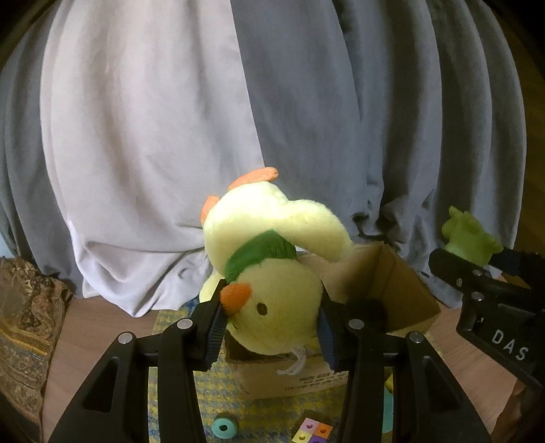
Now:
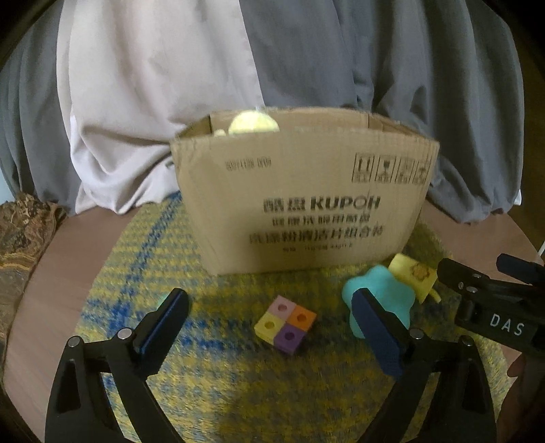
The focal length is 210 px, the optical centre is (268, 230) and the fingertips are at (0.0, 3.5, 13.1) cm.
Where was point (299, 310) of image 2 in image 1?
[321, 426]
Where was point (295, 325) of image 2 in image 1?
[319, 435]
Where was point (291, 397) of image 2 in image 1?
out of view
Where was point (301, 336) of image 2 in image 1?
[324, 441]
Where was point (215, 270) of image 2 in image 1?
[254, 399]
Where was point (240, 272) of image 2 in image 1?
[273, 396]
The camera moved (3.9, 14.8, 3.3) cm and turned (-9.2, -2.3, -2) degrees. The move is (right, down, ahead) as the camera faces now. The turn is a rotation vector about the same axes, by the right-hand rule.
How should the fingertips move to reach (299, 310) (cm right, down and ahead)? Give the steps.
Match in image 1: (321, 426)
Lens distortion: too large to triangulate
Estimated depth ≈ 17.2 cm
Right of the camera ≈ 2.7 cm
Down from the camera ≈ 6.9 cm
From the fingertips = (right, down, depth) - fingertips = (2.7, 6.9, 17.2) - (0.0, 3.5, 13.1) = (2.7, 3.4, 4.1) cm
Is that point where the fingertips would close? no
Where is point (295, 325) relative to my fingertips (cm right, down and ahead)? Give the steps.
Match in image 1: (319, 435)
Lens distortion: too large to triangulate
Estimated depth ≈ 16.2 cm
Right of the camera ≈ 2.2 cm
Down from the camera ≈ 7.9 cm
From the fingertips = (right, down, depth) - fingertips = (2.2, 7.9, 16.2) - (0.0, 3.5, 13.1) = (2.2, 4.4, 3.1) cm
Is that point where the fingertips would close? no
